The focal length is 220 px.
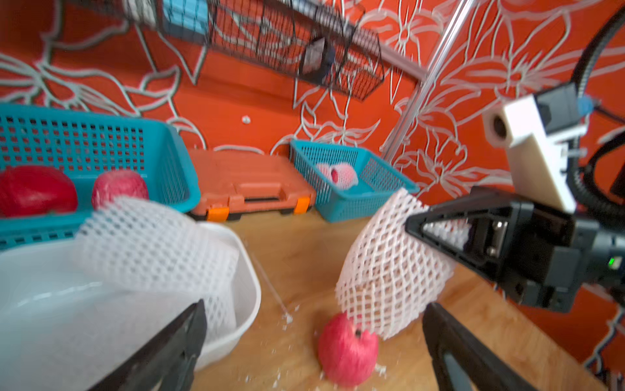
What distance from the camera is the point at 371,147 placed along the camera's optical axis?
84.2cm

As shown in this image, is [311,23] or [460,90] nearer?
[311,23]

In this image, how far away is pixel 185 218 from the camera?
0.239m

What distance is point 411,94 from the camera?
0.802m

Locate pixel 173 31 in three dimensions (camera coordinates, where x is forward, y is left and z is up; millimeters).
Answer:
(274, 180, 185)

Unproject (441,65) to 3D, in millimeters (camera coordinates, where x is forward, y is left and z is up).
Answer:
(743, -426, 391)

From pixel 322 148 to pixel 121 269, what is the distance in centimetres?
56.1

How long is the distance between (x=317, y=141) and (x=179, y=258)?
540 millimetres

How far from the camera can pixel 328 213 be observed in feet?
1.716

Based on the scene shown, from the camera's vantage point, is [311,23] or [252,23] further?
[311,23]

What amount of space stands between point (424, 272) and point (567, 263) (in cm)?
9.1

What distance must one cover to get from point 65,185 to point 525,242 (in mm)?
508

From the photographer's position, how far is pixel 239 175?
0.469m

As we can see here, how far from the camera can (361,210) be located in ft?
1.848

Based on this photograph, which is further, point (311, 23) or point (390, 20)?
point (390, 20)

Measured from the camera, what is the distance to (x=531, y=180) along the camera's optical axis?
175mm

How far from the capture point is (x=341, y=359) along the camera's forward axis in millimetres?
258

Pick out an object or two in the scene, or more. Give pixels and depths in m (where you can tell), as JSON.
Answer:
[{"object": "bare apple", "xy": [348, 348], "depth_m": 0.257}, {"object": "foam net", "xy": [382, 270]}]
